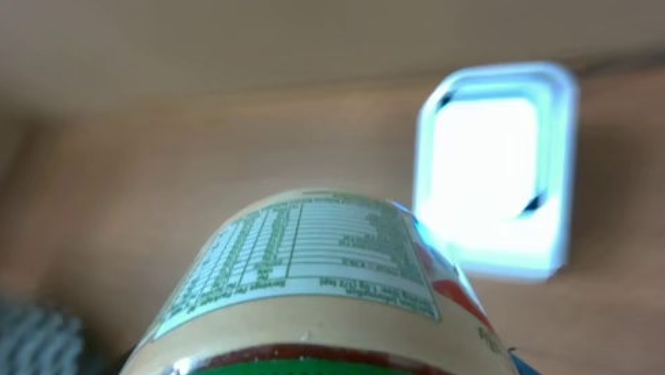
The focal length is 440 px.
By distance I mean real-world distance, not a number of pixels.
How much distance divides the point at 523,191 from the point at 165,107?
0.465m

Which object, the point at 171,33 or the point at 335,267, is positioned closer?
the point at 335,267

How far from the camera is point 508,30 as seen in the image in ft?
1.063

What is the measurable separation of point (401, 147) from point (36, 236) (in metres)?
0.539

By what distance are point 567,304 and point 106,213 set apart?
530 millimetres

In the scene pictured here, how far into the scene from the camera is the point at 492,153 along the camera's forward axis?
292mm

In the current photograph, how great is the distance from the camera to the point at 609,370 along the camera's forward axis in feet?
0.928

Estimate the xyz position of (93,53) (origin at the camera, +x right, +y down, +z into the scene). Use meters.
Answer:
(-0.263, -0.147, 0.482)

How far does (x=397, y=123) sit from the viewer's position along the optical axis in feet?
1.408

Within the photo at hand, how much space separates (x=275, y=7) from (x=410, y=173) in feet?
0.592

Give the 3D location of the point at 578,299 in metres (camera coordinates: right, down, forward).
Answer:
(0.170, 0.077, 0.306)

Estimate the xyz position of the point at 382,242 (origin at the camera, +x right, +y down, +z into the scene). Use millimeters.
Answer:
(9, 10, 80)

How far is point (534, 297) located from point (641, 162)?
0.125 meters

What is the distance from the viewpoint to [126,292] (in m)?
0.495

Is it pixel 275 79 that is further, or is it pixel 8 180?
pixel 8 180

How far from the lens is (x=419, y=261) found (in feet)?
0.257

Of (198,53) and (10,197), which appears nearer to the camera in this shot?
(198,53)

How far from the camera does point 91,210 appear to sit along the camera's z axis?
58.4 centimetres

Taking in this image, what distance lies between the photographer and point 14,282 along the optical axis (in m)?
0.594

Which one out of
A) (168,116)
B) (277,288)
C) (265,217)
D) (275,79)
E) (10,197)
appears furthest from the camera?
(10,197)

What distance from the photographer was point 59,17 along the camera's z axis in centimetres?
42.8

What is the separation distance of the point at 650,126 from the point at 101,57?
0.527 m

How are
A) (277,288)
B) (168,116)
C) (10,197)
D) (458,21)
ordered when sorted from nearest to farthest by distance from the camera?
1. (277,288)
2. (458,21)
3. (168,116)
4. (10,197)
